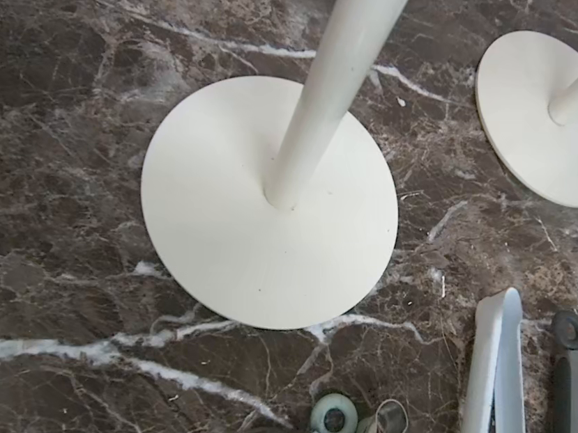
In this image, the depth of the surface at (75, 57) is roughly 0.27 meters.
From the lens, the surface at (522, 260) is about 0.28 meters away.
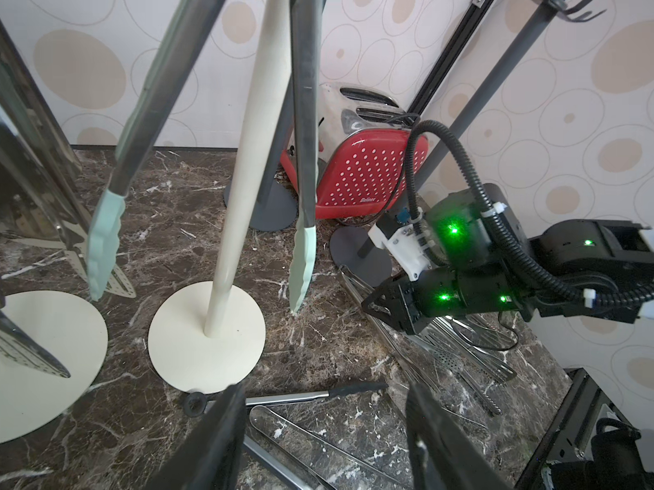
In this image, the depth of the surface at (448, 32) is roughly 0.69 meters.
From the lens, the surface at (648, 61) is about 0.48 meters away.
